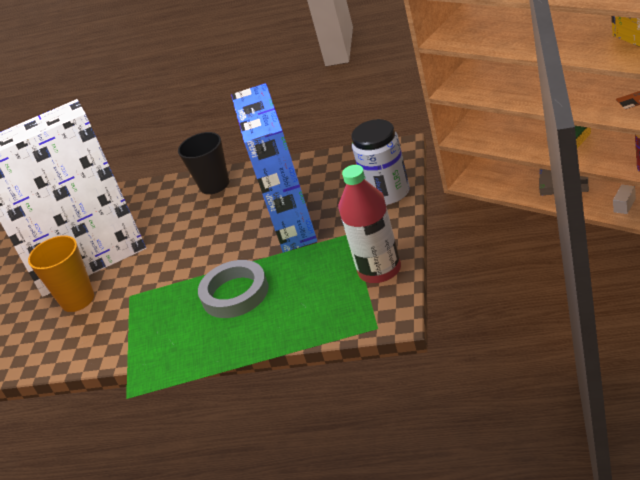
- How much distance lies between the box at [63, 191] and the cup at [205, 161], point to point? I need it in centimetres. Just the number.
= 26
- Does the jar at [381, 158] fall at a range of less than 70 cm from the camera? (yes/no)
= no
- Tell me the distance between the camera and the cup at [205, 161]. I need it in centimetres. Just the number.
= 176
